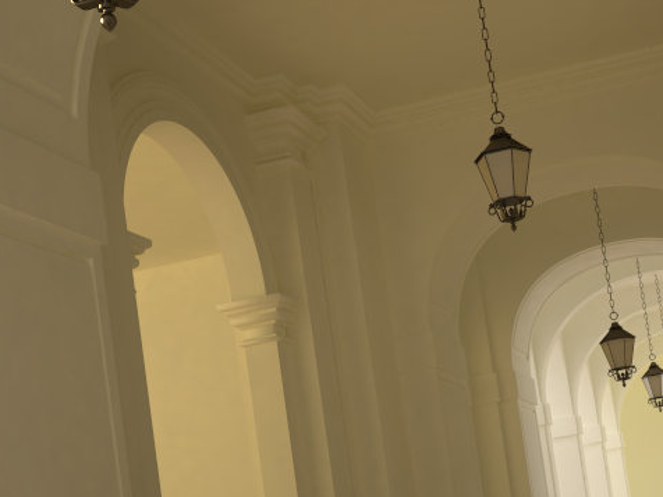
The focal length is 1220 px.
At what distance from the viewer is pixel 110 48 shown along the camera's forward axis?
1070 centimetres

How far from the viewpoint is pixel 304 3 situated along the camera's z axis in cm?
1175

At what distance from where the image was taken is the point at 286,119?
13046 mm

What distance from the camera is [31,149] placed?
22.8 feet

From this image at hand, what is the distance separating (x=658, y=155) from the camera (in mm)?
13514

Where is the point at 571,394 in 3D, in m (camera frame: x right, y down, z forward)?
(5.34, 3.20, 26.77)

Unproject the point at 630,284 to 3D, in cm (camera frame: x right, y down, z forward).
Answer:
(651, 74, 2640)

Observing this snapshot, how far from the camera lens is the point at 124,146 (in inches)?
407

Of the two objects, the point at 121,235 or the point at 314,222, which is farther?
the point at 314,222

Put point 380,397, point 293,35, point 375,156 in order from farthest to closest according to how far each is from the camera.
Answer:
point 375,156, point 380,397, point 293,35

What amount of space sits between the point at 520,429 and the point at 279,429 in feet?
22.0

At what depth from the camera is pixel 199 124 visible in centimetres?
1192

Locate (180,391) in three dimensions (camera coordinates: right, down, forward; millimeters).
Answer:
(-2440, 2328, 20063)

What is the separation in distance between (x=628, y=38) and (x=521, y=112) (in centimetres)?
150

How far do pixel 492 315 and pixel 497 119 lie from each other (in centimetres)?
489

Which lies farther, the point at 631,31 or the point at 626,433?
the point at 626,433

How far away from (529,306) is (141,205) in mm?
5998

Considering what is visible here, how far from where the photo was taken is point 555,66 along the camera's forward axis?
544 inches

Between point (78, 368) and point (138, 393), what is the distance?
2.16 meters

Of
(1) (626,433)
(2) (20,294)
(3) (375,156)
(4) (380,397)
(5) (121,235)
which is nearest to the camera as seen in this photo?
(2) (20,294)

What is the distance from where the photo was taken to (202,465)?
64.6 ft

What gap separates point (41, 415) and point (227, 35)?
647 centimetres
